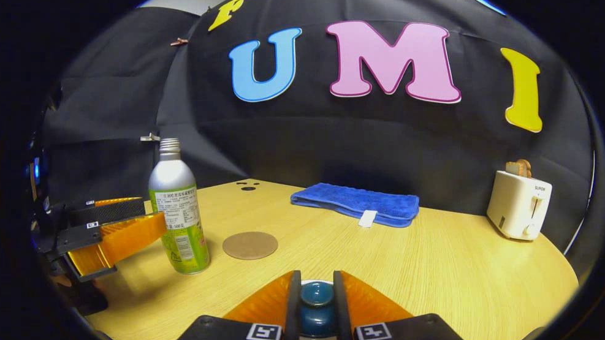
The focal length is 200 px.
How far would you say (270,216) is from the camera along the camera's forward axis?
0.496m

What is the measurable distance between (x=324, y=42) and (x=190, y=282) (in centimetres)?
76.7

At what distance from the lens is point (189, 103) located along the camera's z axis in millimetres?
804

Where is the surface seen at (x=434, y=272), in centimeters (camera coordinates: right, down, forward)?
(20.6, 17.6, 21.5)

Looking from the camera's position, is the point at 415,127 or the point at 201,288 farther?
the point at 415,127

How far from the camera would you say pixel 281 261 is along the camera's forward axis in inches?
11.02

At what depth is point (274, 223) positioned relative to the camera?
44.8 centimetres

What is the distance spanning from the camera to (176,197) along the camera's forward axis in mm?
189

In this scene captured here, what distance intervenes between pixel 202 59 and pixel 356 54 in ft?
2.564

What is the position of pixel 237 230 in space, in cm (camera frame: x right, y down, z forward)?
(-14.5, 14.7, 39.5)

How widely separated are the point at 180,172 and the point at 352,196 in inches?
20.75

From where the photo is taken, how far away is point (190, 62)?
30.16 inches

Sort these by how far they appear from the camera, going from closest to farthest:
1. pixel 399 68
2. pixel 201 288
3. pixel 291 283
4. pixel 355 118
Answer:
pixel 291 283 < pixel 201 288 < pixel 399 68 < pixel 355 118

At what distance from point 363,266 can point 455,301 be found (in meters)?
0.161

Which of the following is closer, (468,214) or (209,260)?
(209,260)

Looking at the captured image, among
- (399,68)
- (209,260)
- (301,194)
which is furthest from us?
(301,194)

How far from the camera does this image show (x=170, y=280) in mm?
189

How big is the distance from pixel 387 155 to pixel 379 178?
91 millimetres

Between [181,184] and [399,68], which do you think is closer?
[181,184]

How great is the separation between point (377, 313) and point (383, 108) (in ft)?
1.887

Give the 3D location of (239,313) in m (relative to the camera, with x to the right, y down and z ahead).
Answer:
(-0.035, 0.082, 0.072)

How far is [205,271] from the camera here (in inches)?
8.96

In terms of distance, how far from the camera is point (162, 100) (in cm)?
69.3
